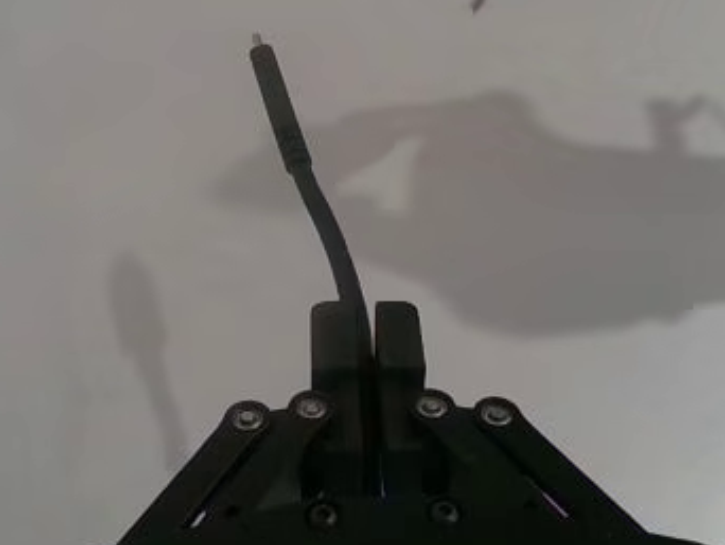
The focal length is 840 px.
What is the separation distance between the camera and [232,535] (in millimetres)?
109

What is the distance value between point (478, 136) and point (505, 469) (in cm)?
17.7

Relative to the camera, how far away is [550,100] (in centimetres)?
30.2

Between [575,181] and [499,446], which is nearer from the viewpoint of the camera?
[499,446]

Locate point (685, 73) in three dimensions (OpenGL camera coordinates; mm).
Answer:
(117, 72, -305)

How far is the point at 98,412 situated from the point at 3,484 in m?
0.032

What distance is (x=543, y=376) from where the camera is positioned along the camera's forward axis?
0.240 m

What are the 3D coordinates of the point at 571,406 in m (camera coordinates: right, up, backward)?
(0.058, -0.037, -0.235)

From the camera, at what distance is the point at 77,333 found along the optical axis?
0.843ft

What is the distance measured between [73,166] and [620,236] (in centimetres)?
19.0

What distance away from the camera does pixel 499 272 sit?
26.2cm

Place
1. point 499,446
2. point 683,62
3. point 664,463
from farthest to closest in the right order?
point 683,62 > point 664,463 > point 499,446

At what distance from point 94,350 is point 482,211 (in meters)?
0.131

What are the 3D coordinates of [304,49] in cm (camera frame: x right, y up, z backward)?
(-2.3, 8.6, -32.3)

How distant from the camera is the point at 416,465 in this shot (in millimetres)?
145

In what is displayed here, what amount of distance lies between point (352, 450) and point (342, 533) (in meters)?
0.034

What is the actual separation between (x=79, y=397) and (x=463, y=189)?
5.46 inches

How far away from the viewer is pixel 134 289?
10.44 inches

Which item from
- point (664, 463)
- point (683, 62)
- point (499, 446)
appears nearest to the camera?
point (499, 446)

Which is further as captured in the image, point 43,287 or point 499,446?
point 43,287

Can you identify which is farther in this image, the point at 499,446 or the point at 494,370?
the point at 494,370

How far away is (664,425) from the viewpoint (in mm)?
231

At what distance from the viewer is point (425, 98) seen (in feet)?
1.003
